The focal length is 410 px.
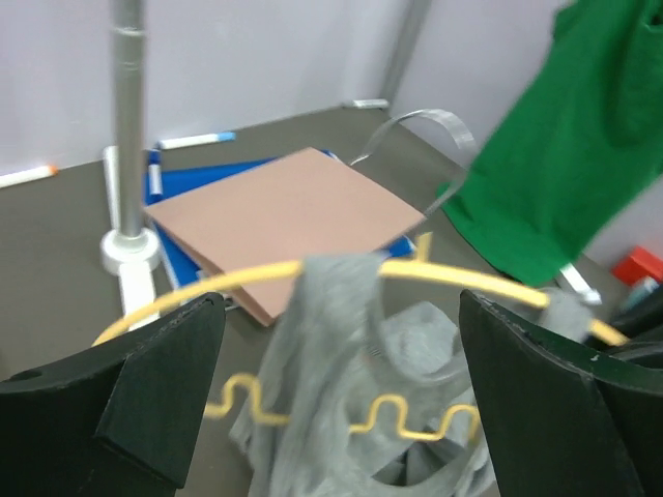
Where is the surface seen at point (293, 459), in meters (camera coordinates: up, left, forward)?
(-0.143, 0.029, 0.273)

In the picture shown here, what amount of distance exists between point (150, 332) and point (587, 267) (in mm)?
741

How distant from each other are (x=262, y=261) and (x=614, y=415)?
0.415 meters

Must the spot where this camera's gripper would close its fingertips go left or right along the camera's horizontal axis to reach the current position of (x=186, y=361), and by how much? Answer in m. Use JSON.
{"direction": "left", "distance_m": 0.044}

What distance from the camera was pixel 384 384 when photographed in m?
0.254

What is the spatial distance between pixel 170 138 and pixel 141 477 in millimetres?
613

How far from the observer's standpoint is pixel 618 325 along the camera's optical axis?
23.4 cm

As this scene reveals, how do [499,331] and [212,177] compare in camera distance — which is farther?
[212,177]

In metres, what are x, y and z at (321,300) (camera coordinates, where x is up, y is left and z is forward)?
(-0.027, 0.008, 0.212)

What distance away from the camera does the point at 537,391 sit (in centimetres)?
8.9

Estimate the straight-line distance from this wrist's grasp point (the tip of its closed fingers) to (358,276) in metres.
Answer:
0.058

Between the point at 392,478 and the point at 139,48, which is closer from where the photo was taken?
the point at 139,48

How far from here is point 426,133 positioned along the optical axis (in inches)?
34.84

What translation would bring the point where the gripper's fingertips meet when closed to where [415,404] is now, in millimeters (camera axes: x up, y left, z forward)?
(-83, -51, 117)

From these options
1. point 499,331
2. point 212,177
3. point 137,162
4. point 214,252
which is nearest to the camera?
point 499,331

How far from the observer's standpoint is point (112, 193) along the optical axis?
0.504 metres

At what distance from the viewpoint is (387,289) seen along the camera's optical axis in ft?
1.732

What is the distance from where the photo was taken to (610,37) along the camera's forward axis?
0.465 m

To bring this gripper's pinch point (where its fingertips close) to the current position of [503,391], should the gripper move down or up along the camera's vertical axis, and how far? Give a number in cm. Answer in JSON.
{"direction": "down", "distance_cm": 1.9}

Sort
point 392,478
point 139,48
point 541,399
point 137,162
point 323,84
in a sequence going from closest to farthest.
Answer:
point 541,399, point 139,48, point 392,478, point 137,162, point 323,84

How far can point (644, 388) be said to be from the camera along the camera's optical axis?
6.1 cm

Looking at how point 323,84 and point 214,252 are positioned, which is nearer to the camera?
point 214,252

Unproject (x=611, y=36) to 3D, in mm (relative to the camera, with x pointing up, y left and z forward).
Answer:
(246, -319, 464)

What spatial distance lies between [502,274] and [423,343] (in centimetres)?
26.5

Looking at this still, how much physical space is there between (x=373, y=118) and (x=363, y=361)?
2.331 feet

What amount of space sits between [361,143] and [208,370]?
2.256 ft

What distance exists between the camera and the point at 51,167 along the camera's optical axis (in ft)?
1.703
